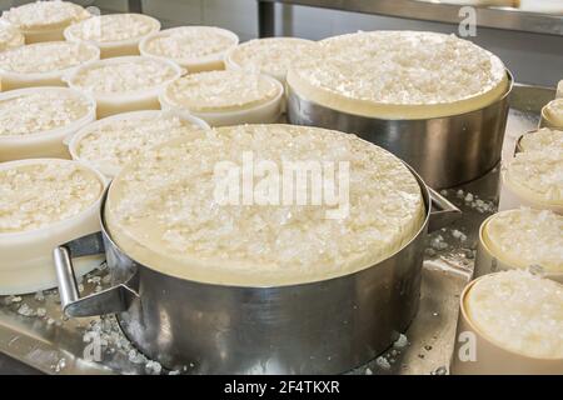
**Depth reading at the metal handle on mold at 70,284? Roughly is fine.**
1.04 m

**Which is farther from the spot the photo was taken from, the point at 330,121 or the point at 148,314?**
the point at 330,121

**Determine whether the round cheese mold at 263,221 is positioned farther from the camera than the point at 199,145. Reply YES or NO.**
NO

